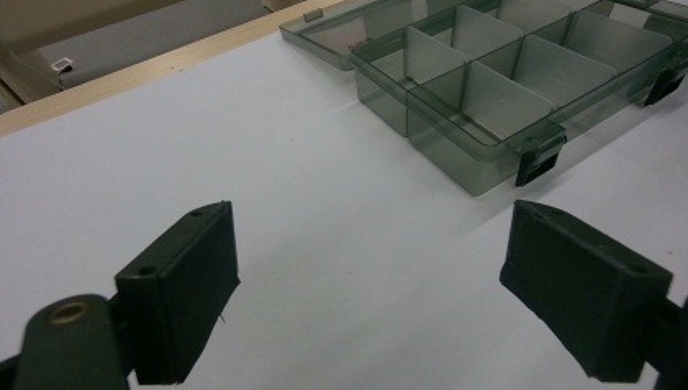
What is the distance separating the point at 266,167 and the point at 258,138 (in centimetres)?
3.3

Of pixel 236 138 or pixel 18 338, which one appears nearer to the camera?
pixel 18 338

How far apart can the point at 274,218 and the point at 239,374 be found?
8.6cm

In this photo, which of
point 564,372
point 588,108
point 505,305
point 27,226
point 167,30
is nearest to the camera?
point 564,372

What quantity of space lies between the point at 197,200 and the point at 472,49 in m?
0.230

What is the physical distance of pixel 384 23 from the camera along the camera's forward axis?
0.360 m

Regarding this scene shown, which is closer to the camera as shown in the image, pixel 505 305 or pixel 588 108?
pixel 505 305

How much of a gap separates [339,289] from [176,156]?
16.4 centimetres

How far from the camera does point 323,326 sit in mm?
168

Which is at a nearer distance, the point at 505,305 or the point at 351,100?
the point at 505,305

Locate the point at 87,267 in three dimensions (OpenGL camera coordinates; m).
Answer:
(-0.148, -0.042, -0.203)

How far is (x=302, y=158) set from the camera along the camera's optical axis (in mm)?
244

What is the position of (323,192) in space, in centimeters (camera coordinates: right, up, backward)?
(-1.3, 0.2, -22.2)

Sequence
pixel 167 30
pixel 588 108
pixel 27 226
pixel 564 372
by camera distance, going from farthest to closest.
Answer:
1. pixel 167 30
2. pixel 27 226
3. pixel 588 108
4. pixel 564 372

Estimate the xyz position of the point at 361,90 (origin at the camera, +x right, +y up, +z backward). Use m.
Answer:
(0.013, 0.078, -0.268)

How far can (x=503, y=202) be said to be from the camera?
203 millimetres

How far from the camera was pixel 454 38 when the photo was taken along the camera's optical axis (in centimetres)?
27.7

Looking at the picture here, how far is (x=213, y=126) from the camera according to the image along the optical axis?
0.914 feet

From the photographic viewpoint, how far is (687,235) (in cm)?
17.8

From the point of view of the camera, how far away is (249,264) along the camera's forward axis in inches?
7.64

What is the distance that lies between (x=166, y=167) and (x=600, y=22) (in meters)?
0.315

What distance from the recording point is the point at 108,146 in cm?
27.6

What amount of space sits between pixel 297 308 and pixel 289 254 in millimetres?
32
